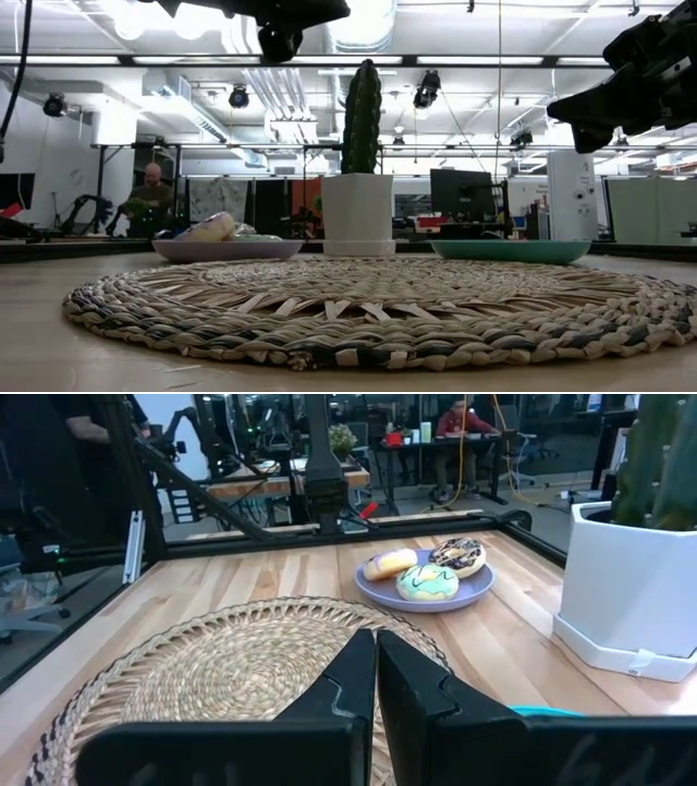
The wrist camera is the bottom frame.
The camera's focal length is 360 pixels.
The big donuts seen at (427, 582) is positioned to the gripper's right.
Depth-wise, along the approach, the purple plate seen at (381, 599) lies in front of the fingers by 0.335 meters.
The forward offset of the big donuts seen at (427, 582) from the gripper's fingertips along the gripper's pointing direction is 0.344 meters.
